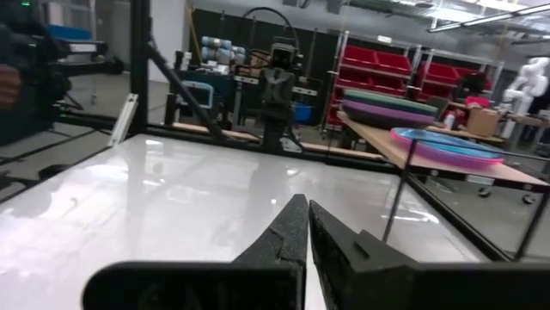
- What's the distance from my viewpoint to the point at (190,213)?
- Roughly 0.41 m
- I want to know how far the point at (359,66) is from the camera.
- Roughly 3.77 m
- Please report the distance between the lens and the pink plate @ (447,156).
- Roughly 0.36 m
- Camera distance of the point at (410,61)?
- Roughly 3.95 m
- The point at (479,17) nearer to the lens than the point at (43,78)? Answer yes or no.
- No
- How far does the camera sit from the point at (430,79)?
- Roughly 3.74 m
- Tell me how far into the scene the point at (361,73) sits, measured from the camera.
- Roughly 3.79 m
